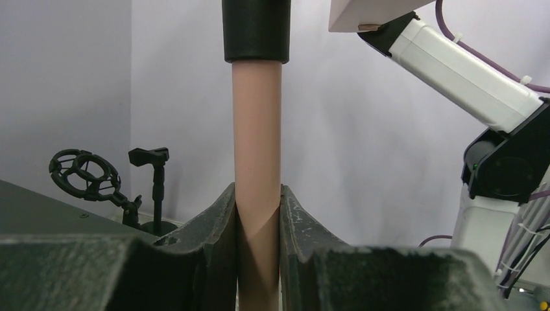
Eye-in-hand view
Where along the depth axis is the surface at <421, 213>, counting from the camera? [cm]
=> Maybe 70.6 cm.
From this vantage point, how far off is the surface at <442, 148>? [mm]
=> Approximately 648 mm.
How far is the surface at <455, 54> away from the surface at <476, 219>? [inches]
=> 8.6 in
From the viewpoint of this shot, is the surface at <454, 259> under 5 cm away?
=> Yes.
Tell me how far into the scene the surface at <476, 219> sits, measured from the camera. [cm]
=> I'd estimate 37.4 cm.
